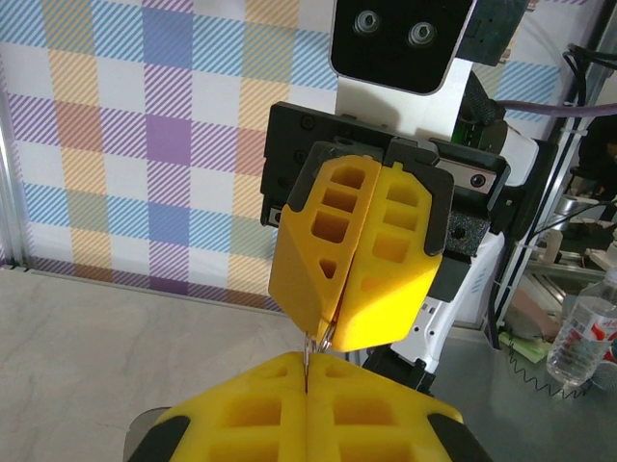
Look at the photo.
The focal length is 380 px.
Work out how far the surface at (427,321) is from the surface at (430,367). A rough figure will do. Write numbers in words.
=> Fifty-three millimetres.
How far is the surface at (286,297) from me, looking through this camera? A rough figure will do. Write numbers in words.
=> One hundred twelve millimetres.
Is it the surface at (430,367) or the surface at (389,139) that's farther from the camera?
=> The surface at (430,367).
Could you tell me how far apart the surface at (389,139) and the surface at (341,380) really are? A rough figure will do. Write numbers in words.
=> One hundred six millimetres.
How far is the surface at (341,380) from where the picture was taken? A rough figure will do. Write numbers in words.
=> Seventy-six millimetres.
